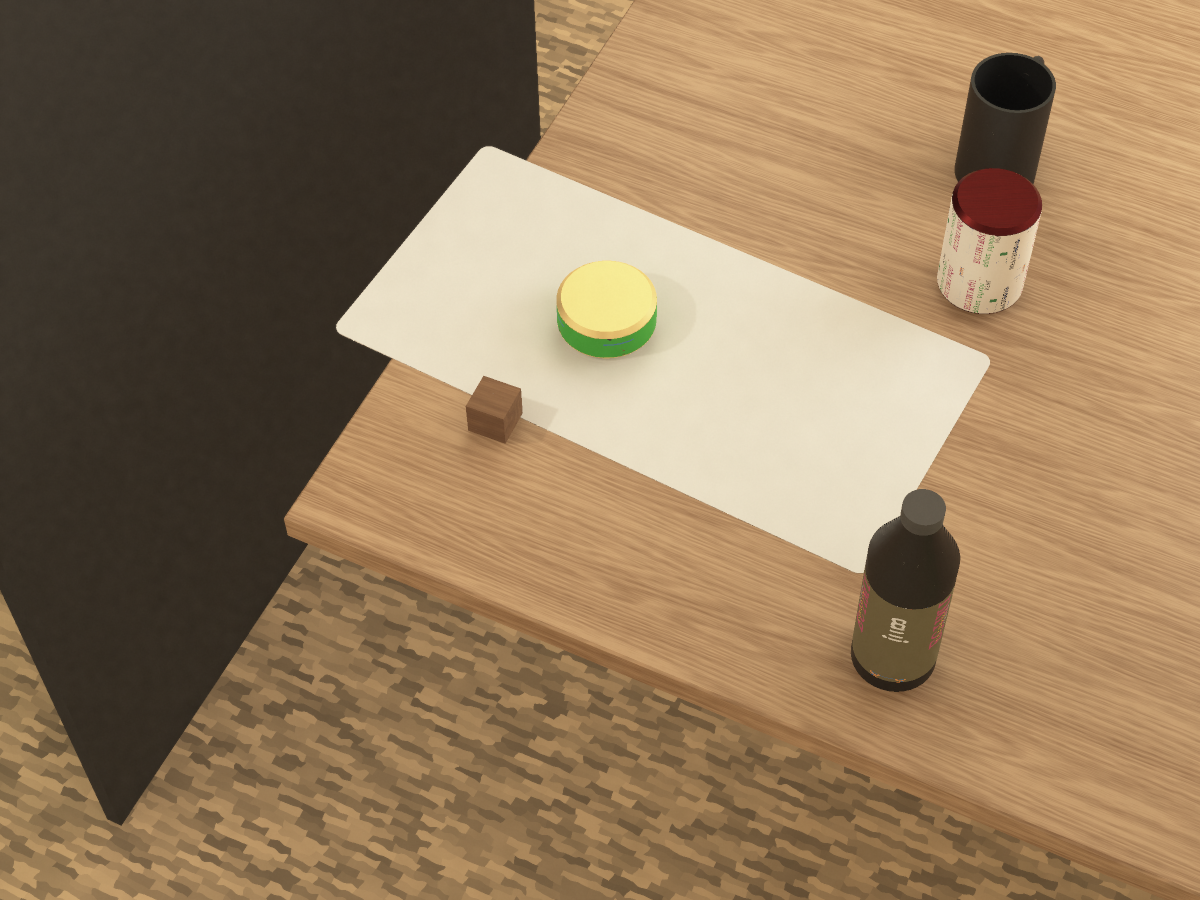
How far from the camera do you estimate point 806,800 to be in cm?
249.8

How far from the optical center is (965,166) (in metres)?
1.860

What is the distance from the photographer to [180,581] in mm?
2398

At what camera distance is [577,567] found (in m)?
1.654

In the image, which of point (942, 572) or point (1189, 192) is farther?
point (1189, 192)

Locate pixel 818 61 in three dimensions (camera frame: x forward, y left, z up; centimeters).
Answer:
(197.5, -20.6, 36.6)

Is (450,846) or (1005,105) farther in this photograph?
(450,846)

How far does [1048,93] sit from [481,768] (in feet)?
3.695

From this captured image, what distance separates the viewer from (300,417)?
8.355 feet

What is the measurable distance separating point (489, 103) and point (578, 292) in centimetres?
104.1

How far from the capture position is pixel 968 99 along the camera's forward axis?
181.5 cm

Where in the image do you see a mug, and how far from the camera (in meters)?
(1005, 128), 1.795 meters

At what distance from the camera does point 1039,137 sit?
181.9 centimetres

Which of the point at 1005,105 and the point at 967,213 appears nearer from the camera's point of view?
the point at 967,213

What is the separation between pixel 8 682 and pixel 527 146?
1.012m

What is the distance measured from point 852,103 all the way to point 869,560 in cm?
60.7

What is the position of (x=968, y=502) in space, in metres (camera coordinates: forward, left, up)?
(1.685, -0.296, -0.042)

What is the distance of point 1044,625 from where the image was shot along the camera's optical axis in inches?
63.72
